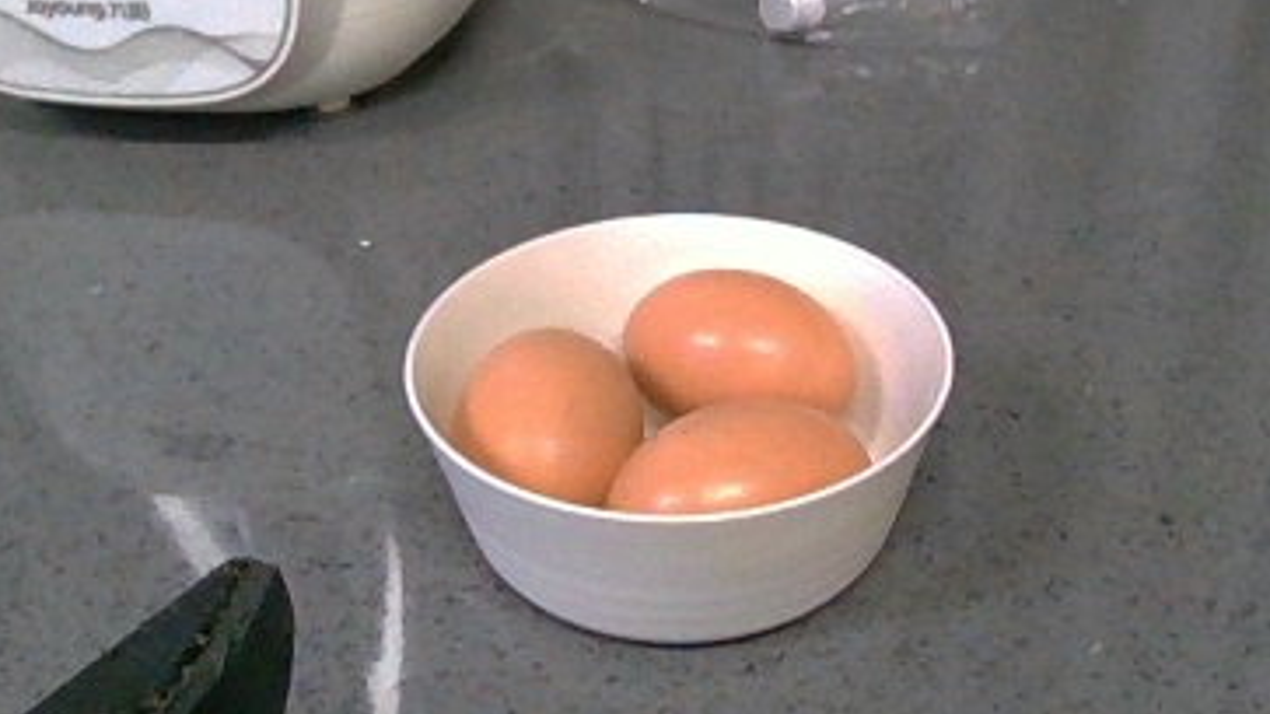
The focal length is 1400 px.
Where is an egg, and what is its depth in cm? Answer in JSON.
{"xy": [739, 453], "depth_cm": 27.6}
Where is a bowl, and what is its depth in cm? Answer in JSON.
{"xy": [624, 575], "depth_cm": 26.9}
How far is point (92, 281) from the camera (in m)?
0.42
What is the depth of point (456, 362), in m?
0.32
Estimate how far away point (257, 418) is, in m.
0.36
